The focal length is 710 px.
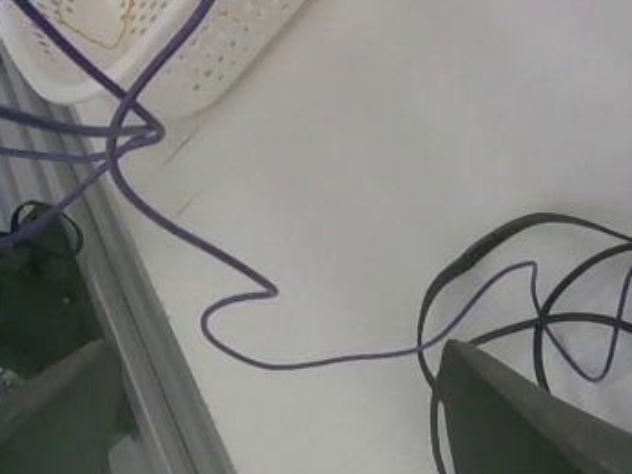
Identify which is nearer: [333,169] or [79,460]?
[79,460]

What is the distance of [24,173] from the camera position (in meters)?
0.55

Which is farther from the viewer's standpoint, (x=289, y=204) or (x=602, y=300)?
(x=289, y=204)

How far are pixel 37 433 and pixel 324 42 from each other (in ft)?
1.14

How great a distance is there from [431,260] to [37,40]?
0.30 m

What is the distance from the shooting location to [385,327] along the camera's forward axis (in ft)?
1.11

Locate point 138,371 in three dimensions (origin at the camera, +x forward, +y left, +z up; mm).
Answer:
(418, 107, -81)

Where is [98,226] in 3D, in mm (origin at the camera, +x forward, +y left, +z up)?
(482, 149, 7)

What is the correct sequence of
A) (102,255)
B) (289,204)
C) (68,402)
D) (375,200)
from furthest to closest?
(102,255) > (289,204) > (375,200) > (68,402)

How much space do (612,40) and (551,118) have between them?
0.136ft

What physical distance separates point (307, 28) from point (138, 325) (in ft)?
0.68

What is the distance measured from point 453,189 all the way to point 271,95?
0.14 meters

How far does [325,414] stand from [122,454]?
0.14 meters

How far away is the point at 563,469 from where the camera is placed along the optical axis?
8.8cm

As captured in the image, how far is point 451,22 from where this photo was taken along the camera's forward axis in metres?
0.37

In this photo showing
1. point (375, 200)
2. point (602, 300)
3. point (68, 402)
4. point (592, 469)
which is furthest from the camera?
point (375, 200)

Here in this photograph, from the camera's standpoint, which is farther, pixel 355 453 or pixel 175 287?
pixel 175 287

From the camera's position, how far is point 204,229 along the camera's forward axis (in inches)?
16.72

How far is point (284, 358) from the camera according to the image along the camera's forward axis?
365 mm

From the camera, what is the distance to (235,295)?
39.6cm

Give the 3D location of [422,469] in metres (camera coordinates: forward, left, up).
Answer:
(0.307, -0.047, -0.102)

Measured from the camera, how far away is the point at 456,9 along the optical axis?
1.221 feet

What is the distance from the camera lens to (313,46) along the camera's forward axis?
420mm
